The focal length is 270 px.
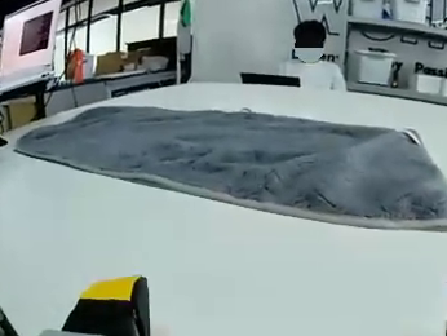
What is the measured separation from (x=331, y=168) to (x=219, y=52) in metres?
2.824

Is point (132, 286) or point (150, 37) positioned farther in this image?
point (150, 37)

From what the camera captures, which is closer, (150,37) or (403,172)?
(403,172)

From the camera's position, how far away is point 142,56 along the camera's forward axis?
2.979 metres

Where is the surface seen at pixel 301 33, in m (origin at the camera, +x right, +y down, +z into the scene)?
(0.608, -1.133, 2.029)

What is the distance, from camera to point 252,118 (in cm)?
49.9

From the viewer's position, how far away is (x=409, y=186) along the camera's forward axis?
0.221m

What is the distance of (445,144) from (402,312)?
1.357 ft

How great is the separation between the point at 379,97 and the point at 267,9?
2.069 meters

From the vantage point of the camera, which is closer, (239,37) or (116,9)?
(239,37)

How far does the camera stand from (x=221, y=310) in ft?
0.454

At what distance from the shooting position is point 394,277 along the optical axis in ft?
0.455

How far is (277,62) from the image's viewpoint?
2.587 m

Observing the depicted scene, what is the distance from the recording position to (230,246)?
0.193 meters

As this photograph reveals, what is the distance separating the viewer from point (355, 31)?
210.3 cm

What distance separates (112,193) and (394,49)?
8.685 feet

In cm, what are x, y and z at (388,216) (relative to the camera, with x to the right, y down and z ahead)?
(13.2, 4.2, 19.1)

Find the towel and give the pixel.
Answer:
(246,160)
